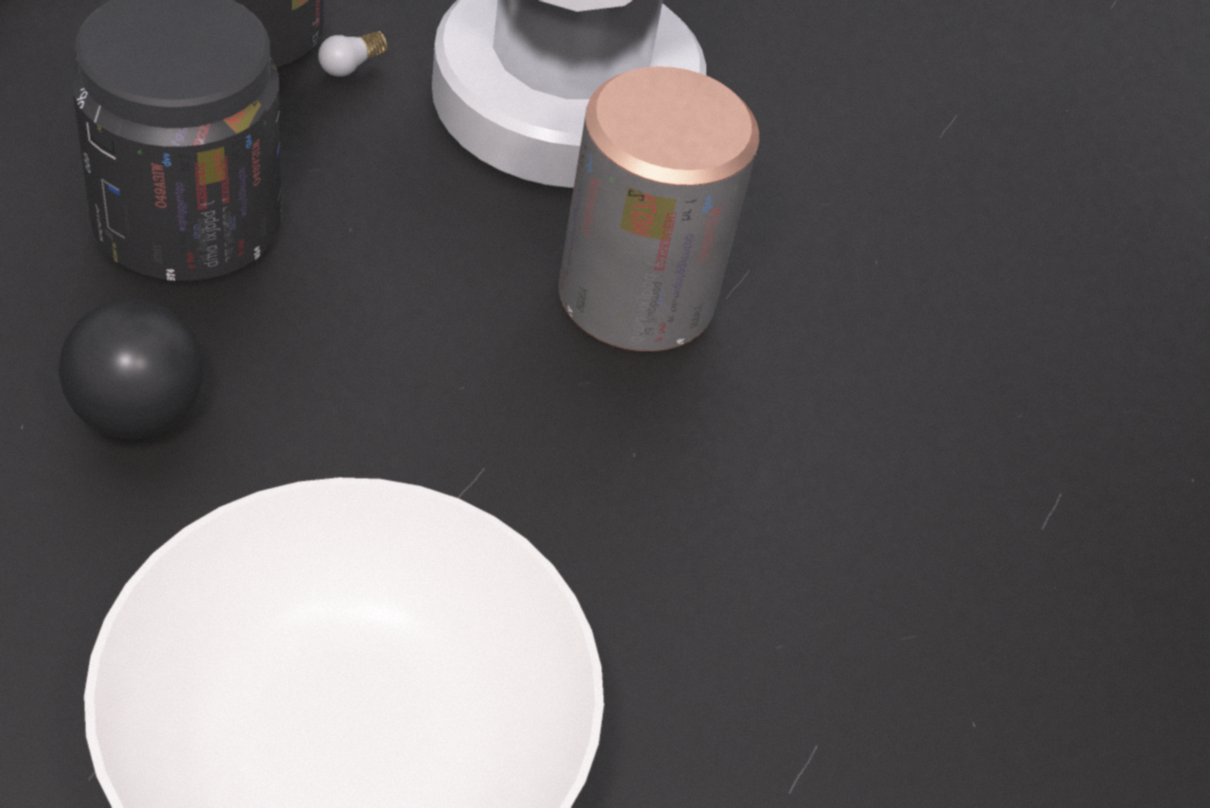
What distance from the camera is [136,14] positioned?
0.711 metres

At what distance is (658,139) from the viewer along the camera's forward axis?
0.696 metres

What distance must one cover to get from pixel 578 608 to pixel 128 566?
181 millimetres

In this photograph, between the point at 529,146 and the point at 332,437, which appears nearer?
the point at 332,437

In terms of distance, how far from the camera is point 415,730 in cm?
62.5

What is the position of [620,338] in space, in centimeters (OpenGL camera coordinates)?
(0.7, 3.0, -75.8)

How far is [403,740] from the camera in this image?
2.040 ft

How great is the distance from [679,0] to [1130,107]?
25.7 cm

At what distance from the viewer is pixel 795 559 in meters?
0.704

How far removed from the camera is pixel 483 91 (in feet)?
2.680

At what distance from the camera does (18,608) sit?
640 millimetres

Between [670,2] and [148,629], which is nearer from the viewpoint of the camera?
[148,629]

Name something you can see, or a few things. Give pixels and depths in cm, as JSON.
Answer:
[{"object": "bulb", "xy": [350, 52], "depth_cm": 85.0}]

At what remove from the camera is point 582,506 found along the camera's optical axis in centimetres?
70.7

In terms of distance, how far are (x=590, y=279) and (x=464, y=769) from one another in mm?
231

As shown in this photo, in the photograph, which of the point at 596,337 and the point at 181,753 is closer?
the point at 181,753

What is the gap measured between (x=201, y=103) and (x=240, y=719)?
0.248 meters

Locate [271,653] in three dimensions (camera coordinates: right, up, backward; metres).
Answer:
(-0.126, -0.094, -0.637)
